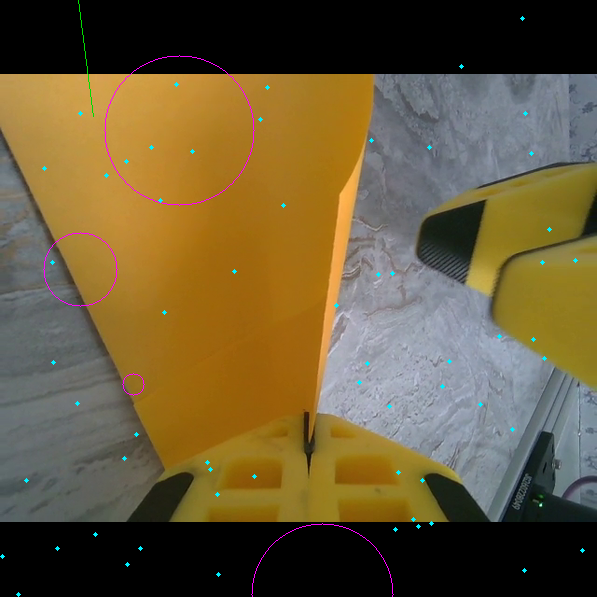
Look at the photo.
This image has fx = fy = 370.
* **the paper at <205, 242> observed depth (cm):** 8.9
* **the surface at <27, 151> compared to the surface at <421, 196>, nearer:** surface at <27, 151>
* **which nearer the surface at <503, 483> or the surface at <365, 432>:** surface at <365, 432>
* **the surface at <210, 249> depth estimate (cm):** 8.9
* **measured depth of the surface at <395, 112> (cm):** 15.6
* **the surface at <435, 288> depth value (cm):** 19.0
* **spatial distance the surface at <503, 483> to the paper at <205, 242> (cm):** 32.2
